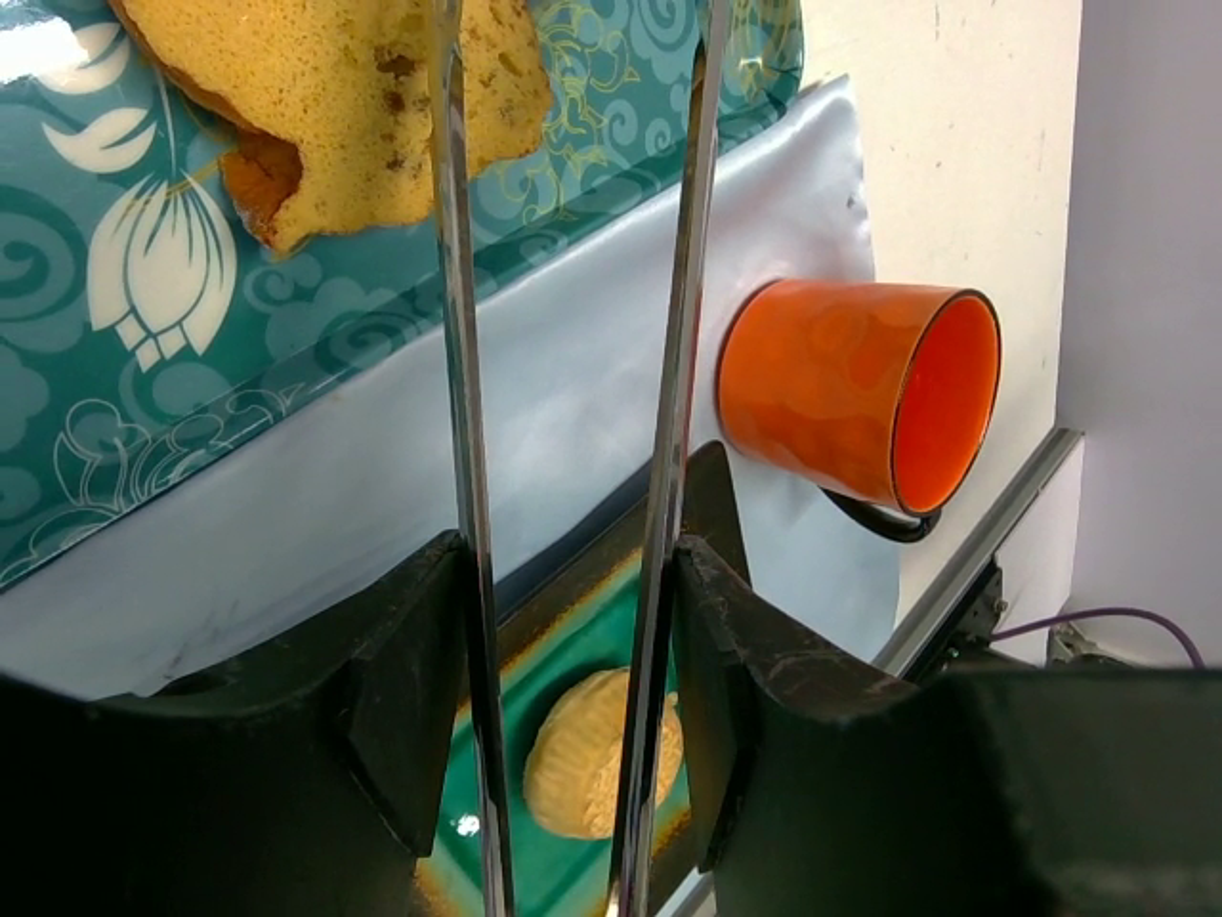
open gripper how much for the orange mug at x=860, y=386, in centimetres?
11.3 cm.
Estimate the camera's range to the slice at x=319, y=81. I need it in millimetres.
159 mm.
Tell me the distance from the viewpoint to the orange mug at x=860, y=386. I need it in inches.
10.6 in.
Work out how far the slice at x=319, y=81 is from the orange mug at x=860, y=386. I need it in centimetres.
19.7 cm.
